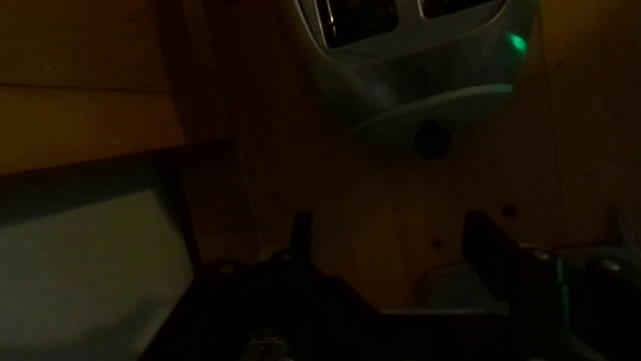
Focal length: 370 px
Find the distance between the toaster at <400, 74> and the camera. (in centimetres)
18.7 cm

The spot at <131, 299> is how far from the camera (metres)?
0.394 m

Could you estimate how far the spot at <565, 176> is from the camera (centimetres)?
34.0 cm

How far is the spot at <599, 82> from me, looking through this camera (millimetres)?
321 mm

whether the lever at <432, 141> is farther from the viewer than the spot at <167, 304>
No

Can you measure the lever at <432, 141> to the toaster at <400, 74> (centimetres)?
4.8 cm

